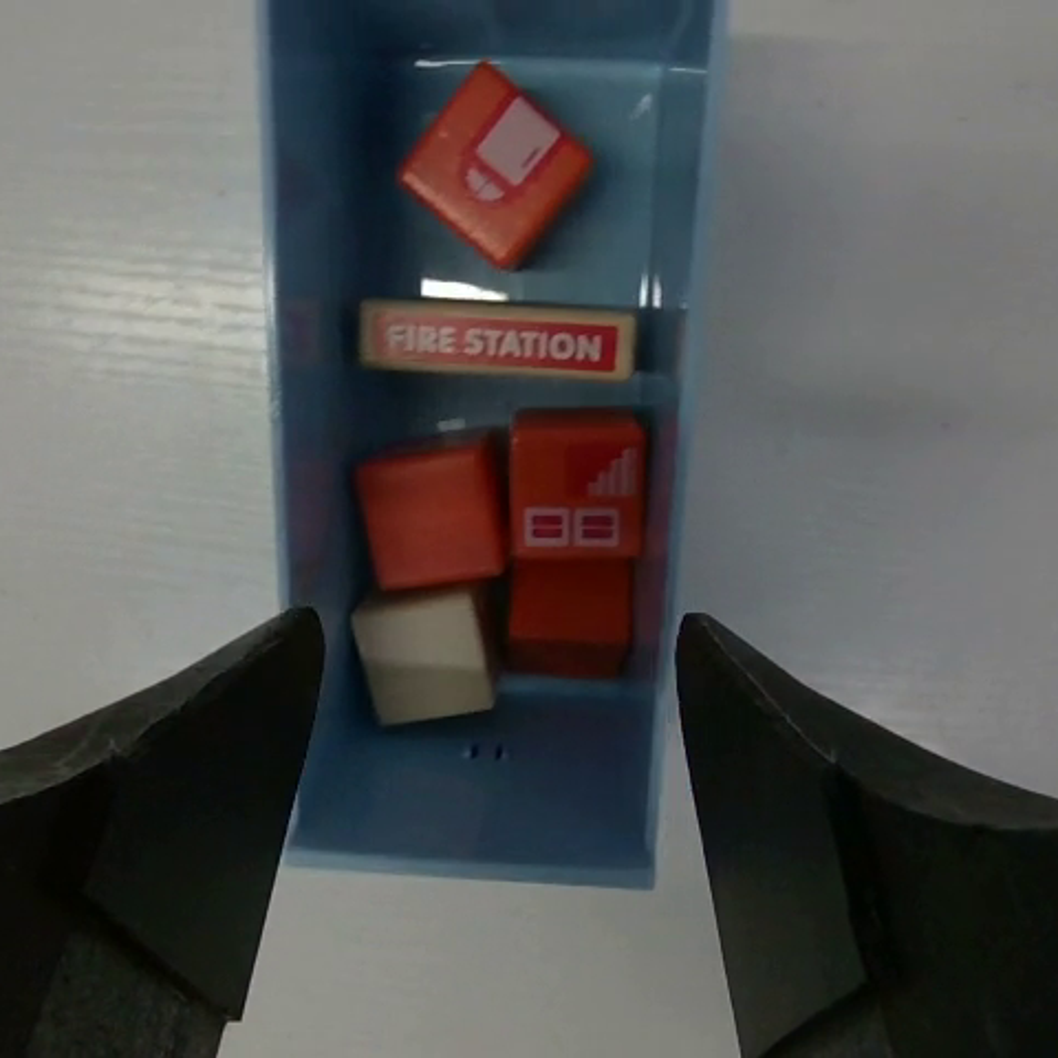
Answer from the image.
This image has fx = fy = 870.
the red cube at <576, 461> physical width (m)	0.03
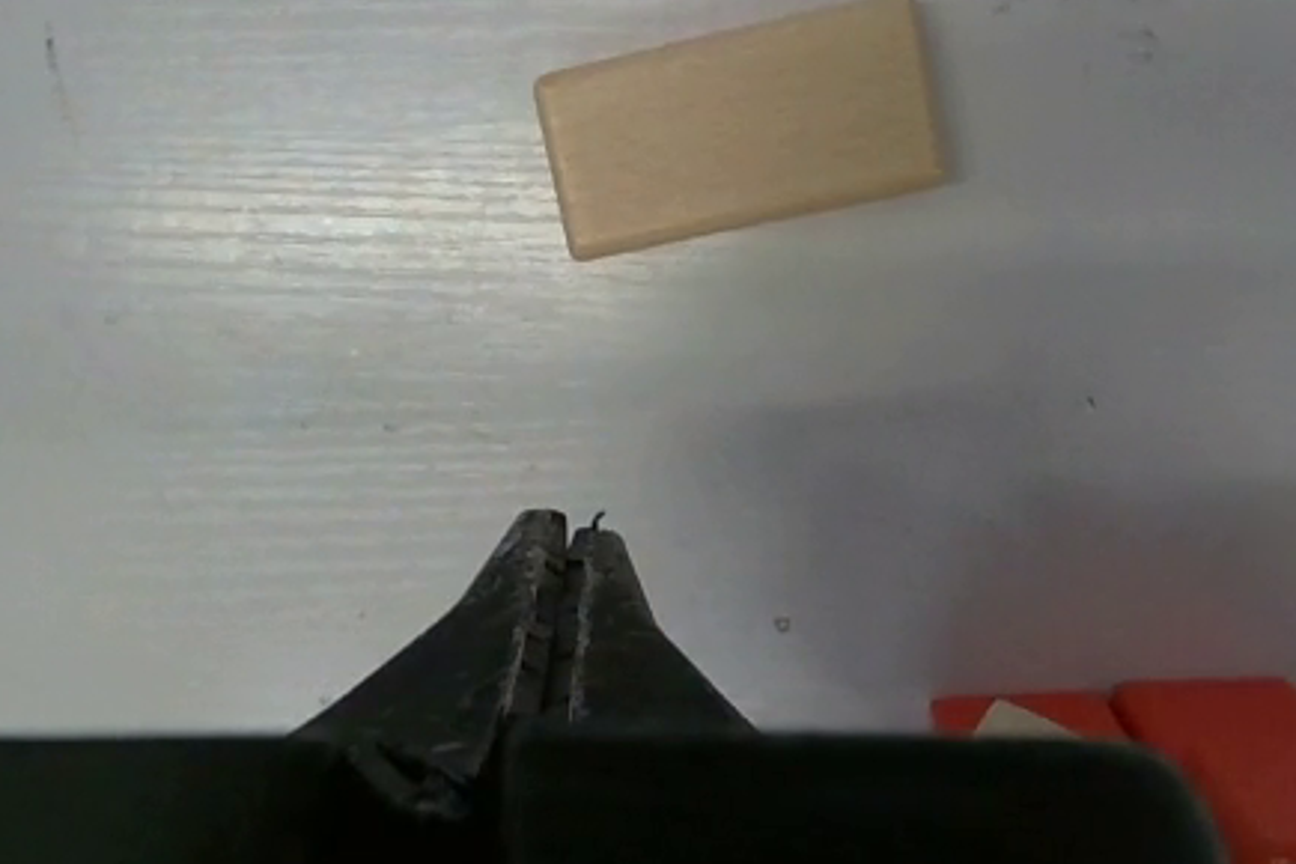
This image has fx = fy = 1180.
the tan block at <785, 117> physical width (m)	0.03
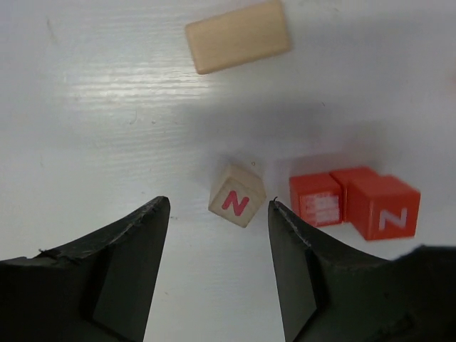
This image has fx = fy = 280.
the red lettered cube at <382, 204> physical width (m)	0.04
